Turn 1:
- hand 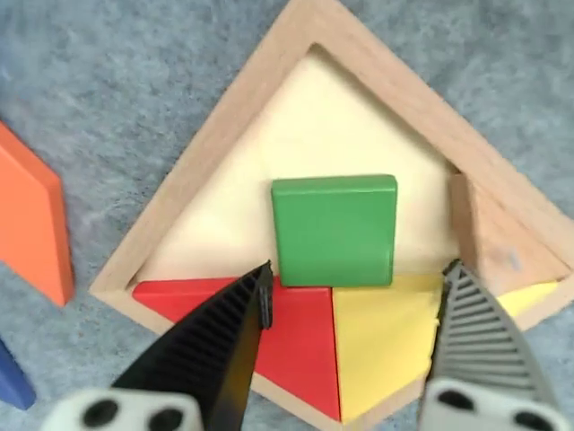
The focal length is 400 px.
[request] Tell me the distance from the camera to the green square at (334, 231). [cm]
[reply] around 12.3 centimetres
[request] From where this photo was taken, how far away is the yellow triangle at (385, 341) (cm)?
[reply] around 14.3 centimetres
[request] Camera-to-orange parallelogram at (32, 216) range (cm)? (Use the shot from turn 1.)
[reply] around 12.9 centimetres
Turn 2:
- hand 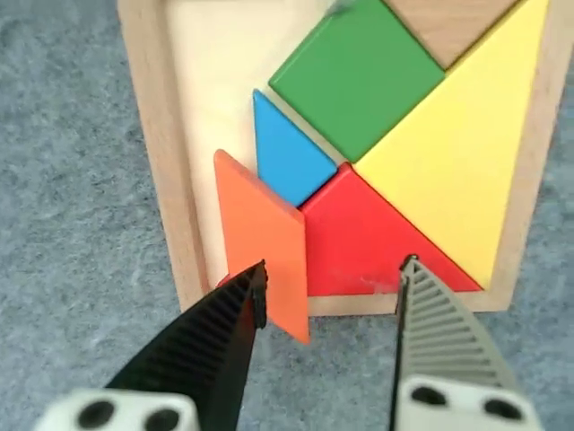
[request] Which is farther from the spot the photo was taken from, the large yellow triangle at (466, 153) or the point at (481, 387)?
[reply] the large yellow triangle at (466, 153)
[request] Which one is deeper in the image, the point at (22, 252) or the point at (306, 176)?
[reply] the point at (22, 252)
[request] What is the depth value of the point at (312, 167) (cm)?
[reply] around 12.5 centimetres
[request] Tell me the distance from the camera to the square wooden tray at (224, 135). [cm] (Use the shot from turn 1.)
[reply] around 11.4 centimetres
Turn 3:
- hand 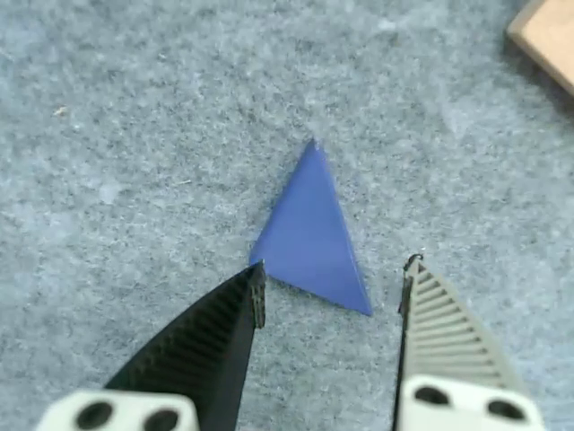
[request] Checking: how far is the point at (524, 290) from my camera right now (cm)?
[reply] around 14.5 centimetres
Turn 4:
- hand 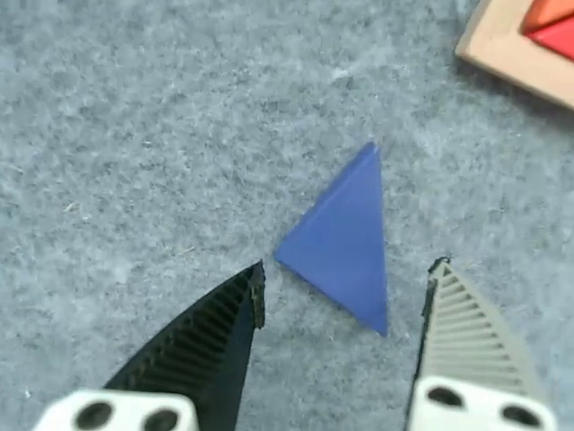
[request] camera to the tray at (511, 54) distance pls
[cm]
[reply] around 10.6 centimetres
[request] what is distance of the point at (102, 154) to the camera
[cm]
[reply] around 12.7 centimetres
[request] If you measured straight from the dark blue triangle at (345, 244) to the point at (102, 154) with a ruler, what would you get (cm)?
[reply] around 8.2 centimetres
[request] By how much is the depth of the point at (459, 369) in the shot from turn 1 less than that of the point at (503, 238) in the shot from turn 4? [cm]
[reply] 5.1 centimetres
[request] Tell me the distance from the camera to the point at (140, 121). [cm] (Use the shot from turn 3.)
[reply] around 12.1 centimetres
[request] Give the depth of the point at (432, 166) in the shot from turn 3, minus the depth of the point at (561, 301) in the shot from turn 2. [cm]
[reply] -2.9 centimetres
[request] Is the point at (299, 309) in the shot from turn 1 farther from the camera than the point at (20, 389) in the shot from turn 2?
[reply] no
